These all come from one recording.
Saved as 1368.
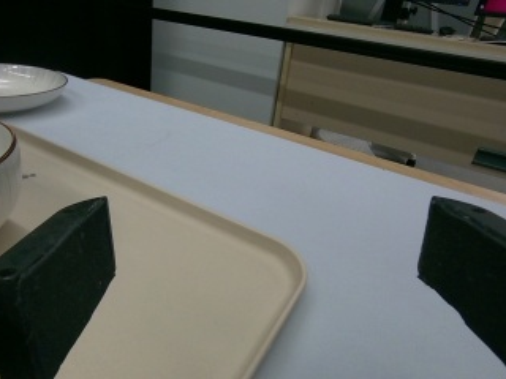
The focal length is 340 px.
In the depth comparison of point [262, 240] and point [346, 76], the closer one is point [262, 240].
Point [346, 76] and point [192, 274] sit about 126.4 cm from each other.
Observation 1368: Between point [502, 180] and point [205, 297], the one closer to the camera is point [205, 297].
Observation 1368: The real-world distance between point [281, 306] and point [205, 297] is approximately 4.5 cm.
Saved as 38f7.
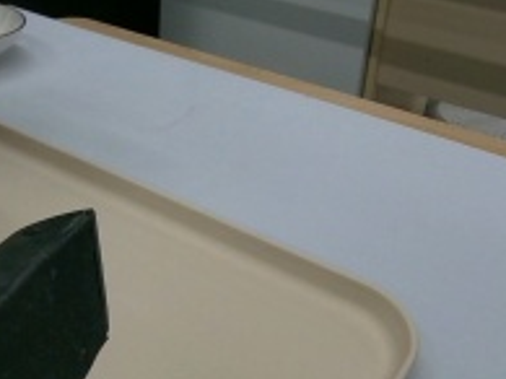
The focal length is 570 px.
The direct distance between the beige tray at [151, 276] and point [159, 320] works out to 2.8 cm.
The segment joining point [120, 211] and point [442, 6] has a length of 122.8 cm.
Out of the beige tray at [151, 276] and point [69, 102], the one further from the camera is point [69, 102].
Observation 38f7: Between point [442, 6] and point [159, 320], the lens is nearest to point [159, 320].
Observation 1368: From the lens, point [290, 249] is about 23.0 cm away.
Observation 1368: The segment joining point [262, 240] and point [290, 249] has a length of 2.2 cm.
